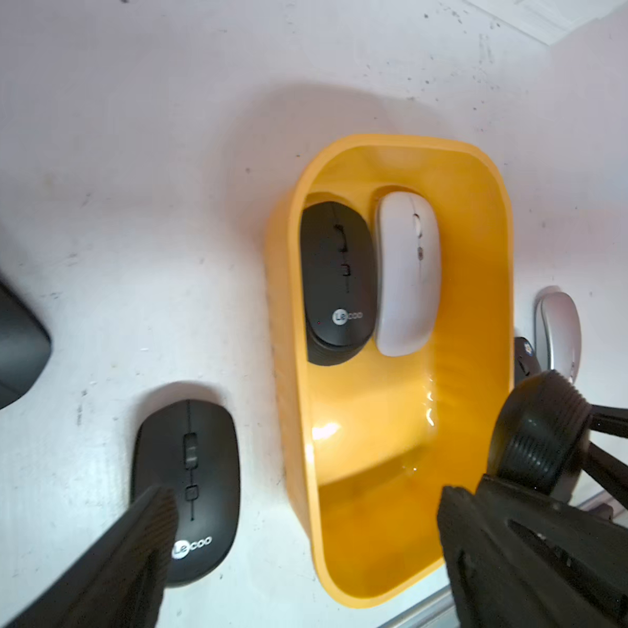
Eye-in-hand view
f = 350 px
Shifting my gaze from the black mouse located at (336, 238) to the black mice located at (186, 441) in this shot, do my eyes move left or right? Left
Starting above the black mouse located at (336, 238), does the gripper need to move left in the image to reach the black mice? Yes
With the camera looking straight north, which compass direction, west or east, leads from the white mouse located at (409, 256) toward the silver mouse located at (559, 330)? East
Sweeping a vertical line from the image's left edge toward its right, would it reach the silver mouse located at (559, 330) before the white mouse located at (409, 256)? No
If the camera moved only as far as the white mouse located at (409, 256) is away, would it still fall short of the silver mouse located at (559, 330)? Yes
